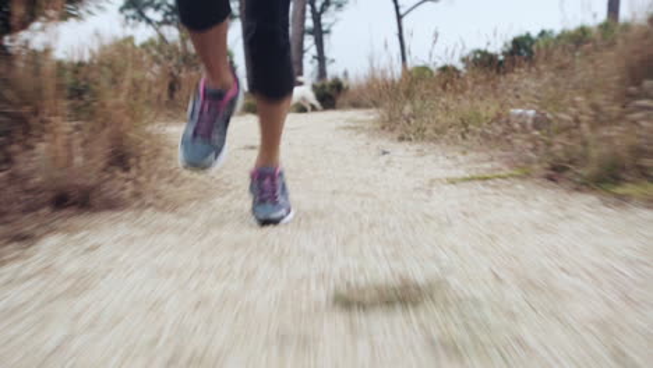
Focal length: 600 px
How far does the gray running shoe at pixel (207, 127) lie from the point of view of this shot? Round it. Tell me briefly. It's 5 ft away.
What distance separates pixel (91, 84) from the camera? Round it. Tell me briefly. Somewhere near 6 ft.
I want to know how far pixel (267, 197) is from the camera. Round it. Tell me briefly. The depth is 5 ft.
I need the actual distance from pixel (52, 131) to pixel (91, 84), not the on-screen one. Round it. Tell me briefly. About 1 ft.
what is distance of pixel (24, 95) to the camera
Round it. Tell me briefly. Maybe 5 ft.
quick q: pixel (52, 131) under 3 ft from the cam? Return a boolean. false
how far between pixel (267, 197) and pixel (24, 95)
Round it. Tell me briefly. Close to 2 ft.
